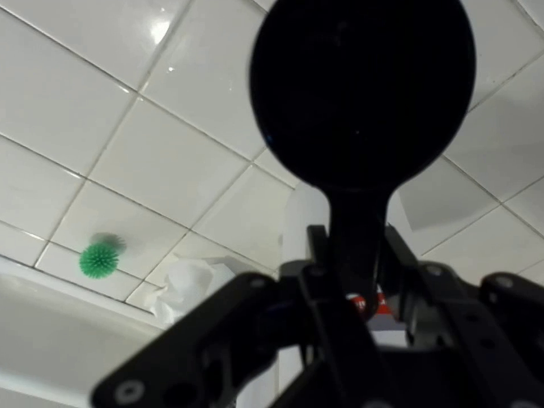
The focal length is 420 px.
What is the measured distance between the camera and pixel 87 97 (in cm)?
33.8

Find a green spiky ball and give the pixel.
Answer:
(100, 261)

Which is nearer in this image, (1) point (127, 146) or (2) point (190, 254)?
(1) point (127, 146)

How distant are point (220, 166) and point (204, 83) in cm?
8.2

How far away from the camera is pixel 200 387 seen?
0.278 ft

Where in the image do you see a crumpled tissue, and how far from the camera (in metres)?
[189, 283], 0.459 metres

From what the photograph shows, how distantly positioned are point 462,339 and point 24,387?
0.853 m

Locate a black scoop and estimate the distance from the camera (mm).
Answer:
(363, 96), 153 mm

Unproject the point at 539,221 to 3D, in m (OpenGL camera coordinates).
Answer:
(0.276, -0.018, -0.423)

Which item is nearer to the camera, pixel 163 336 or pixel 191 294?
pixel 163 336

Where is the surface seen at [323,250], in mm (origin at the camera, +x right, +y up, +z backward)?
(18, -16, -145)

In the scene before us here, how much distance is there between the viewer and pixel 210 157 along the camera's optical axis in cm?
37.6

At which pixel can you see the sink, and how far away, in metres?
[29,317], 0.677 metres

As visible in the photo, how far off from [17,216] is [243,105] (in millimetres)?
267

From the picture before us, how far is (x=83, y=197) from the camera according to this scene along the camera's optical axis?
41.0cm

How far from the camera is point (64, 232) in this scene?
44.3 centimetres

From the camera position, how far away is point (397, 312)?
0.466 ft

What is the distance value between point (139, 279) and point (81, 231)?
3.61 inches

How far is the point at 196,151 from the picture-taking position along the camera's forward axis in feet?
1.218

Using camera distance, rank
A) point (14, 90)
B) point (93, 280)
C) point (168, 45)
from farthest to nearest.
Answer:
1. point (93, 280)
2. point (14, 90)
3. point (168, 45)

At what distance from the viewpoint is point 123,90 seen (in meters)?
0.334
